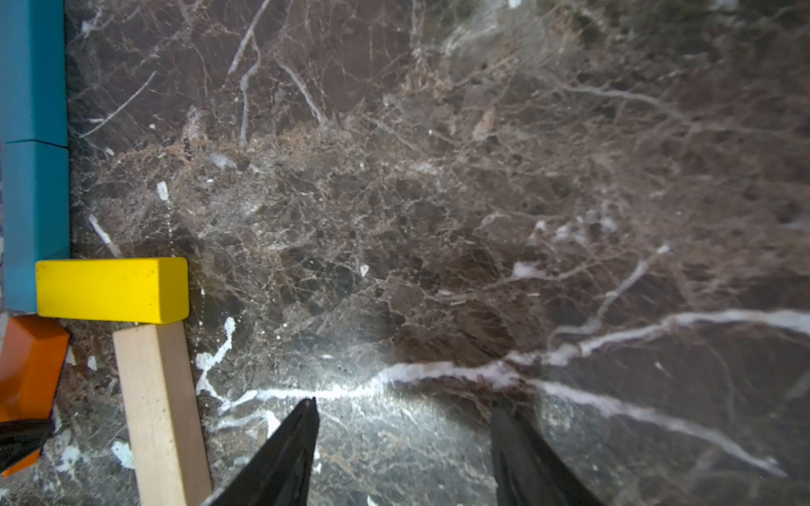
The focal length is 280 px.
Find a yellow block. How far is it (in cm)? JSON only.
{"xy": [130, 289], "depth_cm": 14.0}
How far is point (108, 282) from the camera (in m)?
0.144
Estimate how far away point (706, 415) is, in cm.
9.8
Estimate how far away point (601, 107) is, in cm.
10.3
